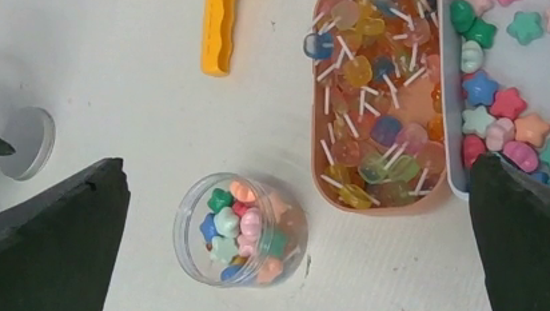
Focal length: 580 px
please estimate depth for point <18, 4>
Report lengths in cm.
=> 75.8
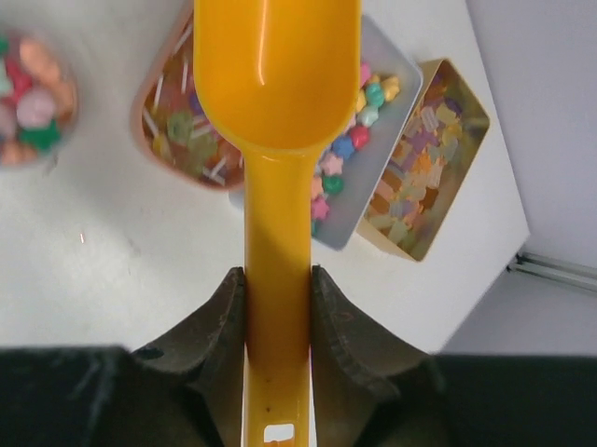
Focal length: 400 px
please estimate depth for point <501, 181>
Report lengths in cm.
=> 58.0
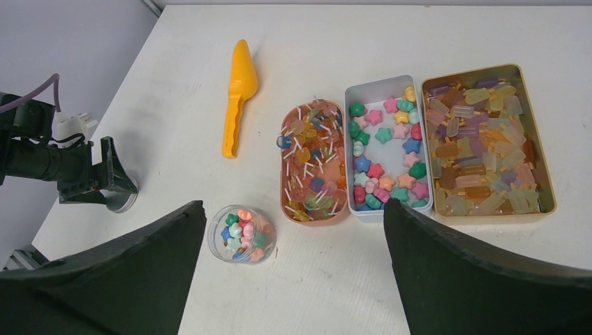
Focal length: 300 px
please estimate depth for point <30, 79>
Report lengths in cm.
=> 66.9
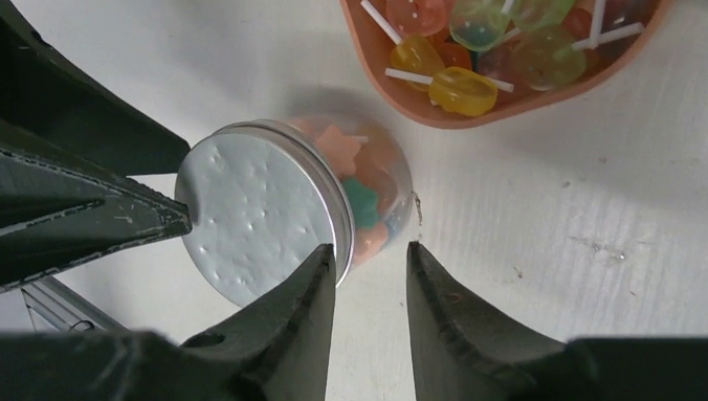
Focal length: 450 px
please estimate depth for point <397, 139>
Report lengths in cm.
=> 21.7
